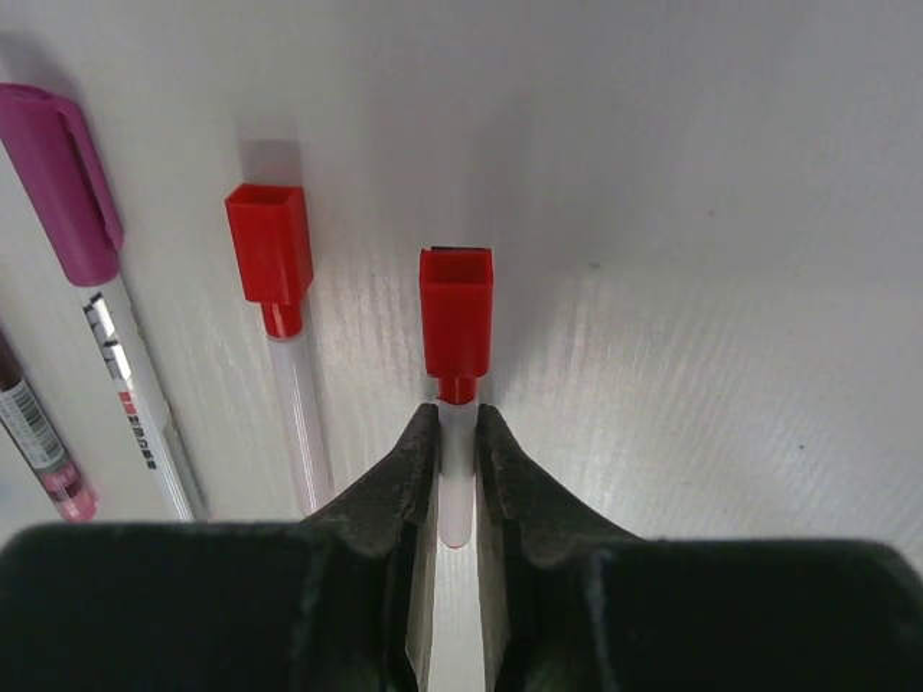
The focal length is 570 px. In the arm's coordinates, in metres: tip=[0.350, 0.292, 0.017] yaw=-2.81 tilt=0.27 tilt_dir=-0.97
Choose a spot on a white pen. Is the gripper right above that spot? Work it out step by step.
White pen: at (43, 126)
Where the gripper would land: (458, 409)
Gap right in the picture ≈ -0.079 m
Gap up in the picture ≈ 0.073 m
Picture right, in the arm's axes = (cos(yaw), sin(yaw)) = (cos(-2.81), sin(-2.81)) = (-0.946, -0.326)
Picture up, in the arm's axes = (-sin(yaw), cos(yaw)) = (0.326, -0.946)
Move = gap right × picture right + gap up × picture up = -0.079 × (-0.946, -0.326) + 0.073 × (0.326, -0.946) = (0.099, -0.043) m
Target = tip + move = (0.350, 0.292) + (0.099, -0.043) = (0.449, 0.249) m
Distance to move = √(0.099² + (-0.043)²) = 0.108 m
Lined up (within 0.02 m)? 0.108 ≥ 0.02, so no
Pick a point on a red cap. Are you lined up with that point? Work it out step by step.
Red cap: at (267, 216)
Where the gripper would land: (458, 409)
Gap right in the picture ≈ -0.038 m
Gap up in the picture ≈ 0.056 m
Picture right, in the arm's axes = (cos(yaw), sin(yaw)) = (cos(-2.81), sin(-2.81)) = (-0.946, -0.326)
Picture up, in the arm's axes = (-sin(yaw), cos(yaw)) = (0.326, -0.946)
Move = gap right × picture right + gap up × picture up = -0.038 × (-0.946, -0.326) + 0.056 × (0.326, -0.946) = (0.054, -0.041) m
Target = tip + move = (0.350, 0.292) + (0.054, -0.041) = (0.404, 0.251) m
Distance to move = √(0.054² + (-0.041)²) = 0.068 m
Lined up (within 0.02 m)? 0.068 ≥ 0.02, so no
